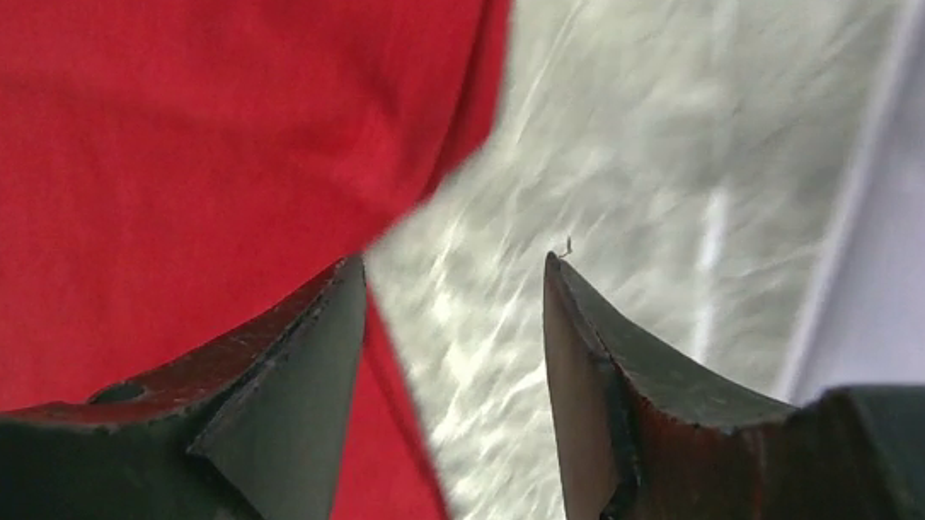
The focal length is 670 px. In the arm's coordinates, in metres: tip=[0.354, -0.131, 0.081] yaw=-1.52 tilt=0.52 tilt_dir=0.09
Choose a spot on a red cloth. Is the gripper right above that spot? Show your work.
Red cloth: at (213, 4)
Going straight down, the gripper lands at: (465, 168)
Offset right in the picture ≈ -0.069 m
Offset up in the picture ≈ 0.052 m
Picture right, in the arm's axes = (cos(yaw), sin(yaw)) = (cos(-1.52), sin(-1.52)) = (0.051, -0.999)
Picture up, in the arm's axes = (-sin(yaw), cos(yaw)) = (0.999, 0.051)
Move = offset right × picture right + offset up × picture up = -0.069 × (0.051, -0.999) + 0.052 × (0.999, 0.051) = (0.048, 0.072) m
Goal = tip + move = (0.354, -0.131) + (0.048, 0.072) = (0.402, -0.059) m
Length of the move = √(0.048² + 0.072²) = 0.087 m
Lined up (within 0.02 m)? 0.087 ≥ 0.02, so no
